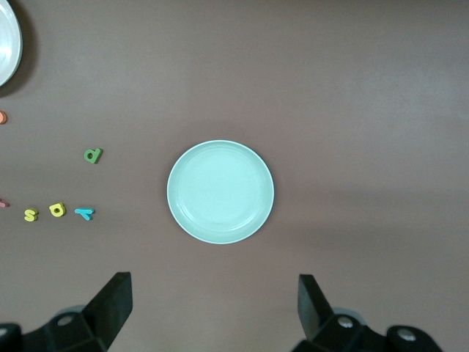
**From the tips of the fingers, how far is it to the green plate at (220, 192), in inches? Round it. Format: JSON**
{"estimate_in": 15}

